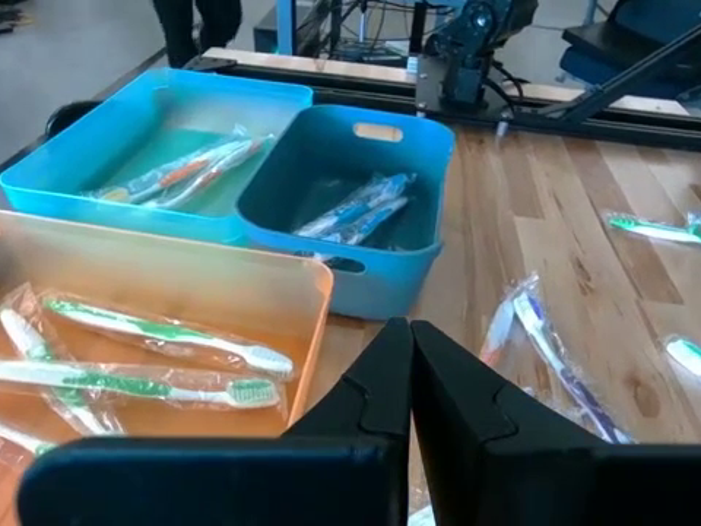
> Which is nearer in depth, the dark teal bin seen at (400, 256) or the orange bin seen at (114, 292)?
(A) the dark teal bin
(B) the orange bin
(A)
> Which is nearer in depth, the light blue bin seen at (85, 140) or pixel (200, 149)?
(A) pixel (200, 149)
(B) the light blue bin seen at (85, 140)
(B)
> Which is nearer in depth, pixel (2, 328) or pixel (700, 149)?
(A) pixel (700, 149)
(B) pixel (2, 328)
(B)
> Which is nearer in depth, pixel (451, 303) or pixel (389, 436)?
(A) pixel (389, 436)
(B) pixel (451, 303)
(A)
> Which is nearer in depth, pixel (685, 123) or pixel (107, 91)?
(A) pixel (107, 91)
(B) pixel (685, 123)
(B)
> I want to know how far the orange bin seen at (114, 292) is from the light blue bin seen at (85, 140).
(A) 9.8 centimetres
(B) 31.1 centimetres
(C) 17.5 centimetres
(C)
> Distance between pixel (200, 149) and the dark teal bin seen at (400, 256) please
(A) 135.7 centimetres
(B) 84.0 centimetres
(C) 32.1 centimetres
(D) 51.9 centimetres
(C)
